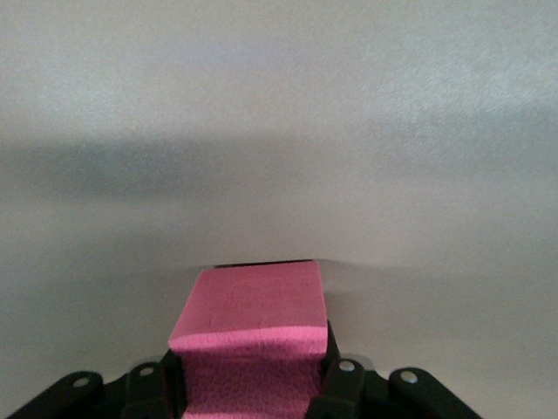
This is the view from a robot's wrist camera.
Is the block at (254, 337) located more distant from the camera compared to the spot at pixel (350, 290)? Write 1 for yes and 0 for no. 0
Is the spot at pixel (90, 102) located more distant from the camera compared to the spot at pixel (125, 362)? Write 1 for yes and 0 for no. 0
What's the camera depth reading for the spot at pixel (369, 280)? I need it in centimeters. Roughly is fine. 18 centimeters
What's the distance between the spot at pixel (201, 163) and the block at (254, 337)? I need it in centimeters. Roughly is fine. 9 centimeters
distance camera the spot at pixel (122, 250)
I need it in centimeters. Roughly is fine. 18 centimeters
